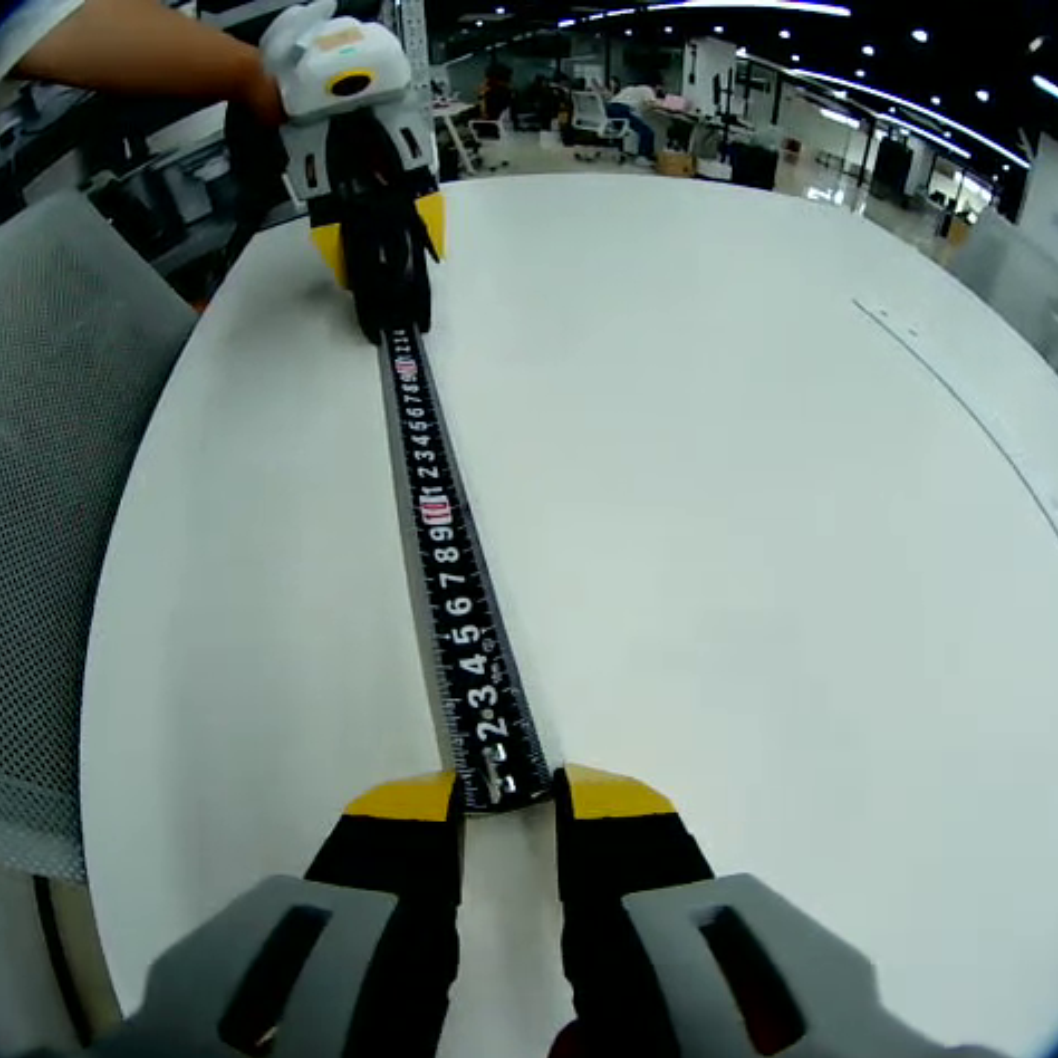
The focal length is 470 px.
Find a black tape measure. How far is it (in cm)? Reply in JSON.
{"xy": [474, 681], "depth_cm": 12.6}
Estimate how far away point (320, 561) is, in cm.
17.3
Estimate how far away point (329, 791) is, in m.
0.125
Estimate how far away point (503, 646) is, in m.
0.135
